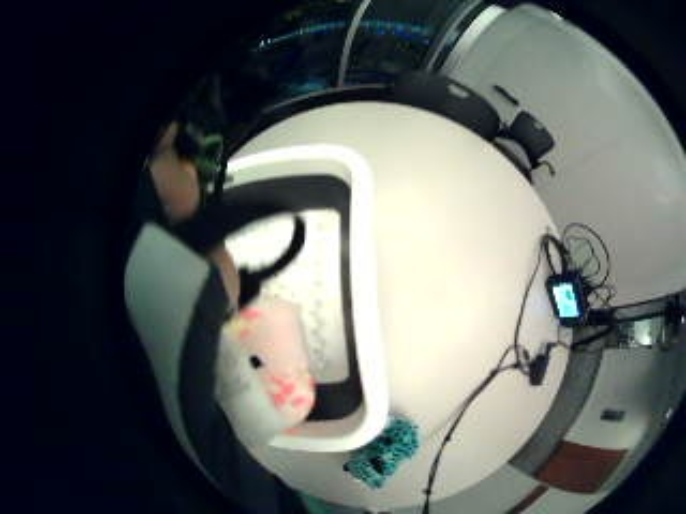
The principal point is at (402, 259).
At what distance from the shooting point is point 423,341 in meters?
0.255

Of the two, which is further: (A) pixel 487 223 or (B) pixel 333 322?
(A) pixel 487 223

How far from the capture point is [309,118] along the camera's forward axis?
0.279 m

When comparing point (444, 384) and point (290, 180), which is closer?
point (290, 180)

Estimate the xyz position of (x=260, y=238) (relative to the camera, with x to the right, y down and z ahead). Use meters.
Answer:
(-0.205, -0.029, 0.199)

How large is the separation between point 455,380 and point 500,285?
8.17 inches

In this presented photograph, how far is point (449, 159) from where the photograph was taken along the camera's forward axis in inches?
14.22

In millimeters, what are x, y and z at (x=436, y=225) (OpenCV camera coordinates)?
(61, -59, 308)

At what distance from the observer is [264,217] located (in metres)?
0.204

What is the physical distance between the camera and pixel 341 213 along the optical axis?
22.9 cm

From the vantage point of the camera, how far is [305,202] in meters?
0.213

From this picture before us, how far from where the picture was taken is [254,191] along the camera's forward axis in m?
0.159

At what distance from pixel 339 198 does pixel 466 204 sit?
25.3 cm

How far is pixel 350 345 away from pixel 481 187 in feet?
1.361

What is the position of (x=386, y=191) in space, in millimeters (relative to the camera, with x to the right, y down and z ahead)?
(-27, -119, 295)

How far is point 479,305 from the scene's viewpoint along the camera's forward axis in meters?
0.302

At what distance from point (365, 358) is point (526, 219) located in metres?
0.502

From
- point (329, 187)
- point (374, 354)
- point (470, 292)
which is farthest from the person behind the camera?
point (470, 292)

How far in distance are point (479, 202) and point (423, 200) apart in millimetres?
140

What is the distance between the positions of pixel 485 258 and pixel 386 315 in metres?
0.222

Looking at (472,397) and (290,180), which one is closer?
(290,180)

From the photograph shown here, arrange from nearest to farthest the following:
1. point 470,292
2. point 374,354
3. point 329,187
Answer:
point 374,354 < point 329,187 < point 470,292

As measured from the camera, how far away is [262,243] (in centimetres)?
19.9
